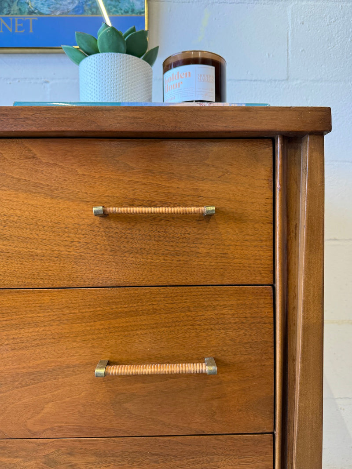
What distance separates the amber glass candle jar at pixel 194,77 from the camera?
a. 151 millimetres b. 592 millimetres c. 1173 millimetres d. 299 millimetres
b. 592 millimetres
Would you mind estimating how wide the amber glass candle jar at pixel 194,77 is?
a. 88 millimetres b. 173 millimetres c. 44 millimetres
a. 88 millimetres
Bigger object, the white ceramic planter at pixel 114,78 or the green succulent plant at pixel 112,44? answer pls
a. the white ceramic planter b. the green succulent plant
b. the green succulent plant
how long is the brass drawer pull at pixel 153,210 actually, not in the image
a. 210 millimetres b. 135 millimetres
b. 135 millimetres
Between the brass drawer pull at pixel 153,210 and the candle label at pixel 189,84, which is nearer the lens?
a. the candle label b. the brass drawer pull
b. the brass drawer pull
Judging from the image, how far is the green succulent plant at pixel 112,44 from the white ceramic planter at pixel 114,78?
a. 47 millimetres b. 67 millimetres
a. 47 millimetres
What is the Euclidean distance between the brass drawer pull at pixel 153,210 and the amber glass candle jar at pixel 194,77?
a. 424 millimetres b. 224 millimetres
b. 224 millimetres
